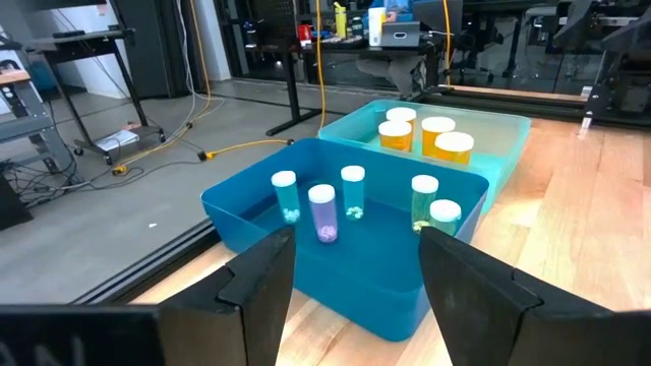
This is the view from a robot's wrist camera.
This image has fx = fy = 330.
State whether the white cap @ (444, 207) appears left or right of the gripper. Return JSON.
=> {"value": "right"}
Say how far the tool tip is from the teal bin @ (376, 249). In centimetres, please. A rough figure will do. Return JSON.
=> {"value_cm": 25}
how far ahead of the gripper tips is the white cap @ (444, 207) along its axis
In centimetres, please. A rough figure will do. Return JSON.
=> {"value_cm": 18}
